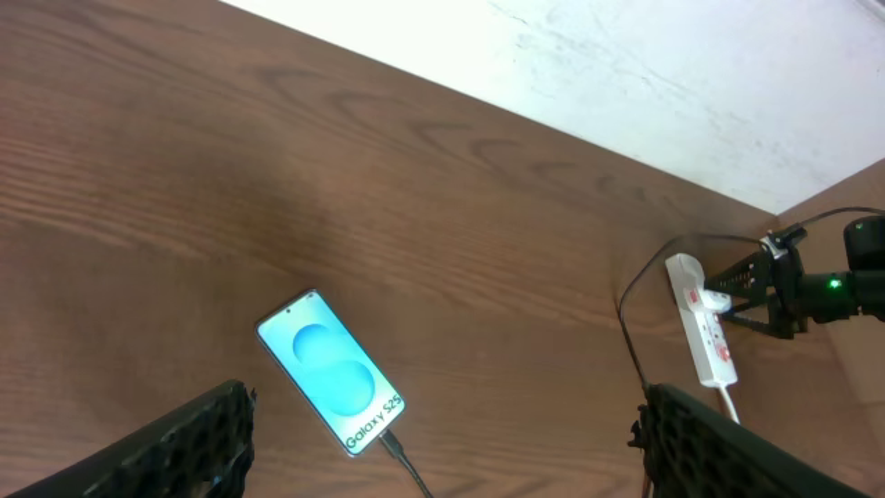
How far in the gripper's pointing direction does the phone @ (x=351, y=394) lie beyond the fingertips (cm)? The remaining forward travel before the fingers are even with the phone @ (x=351, y=394) is 23.7 centimeters.
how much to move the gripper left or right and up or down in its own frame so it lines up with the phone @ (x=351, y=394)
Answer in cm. In the tool frame, pointing the fingers straight at the phone @ (x=351, y=394) calls for a shift of 8.5 centimeters left and 22.5 centimeters down.
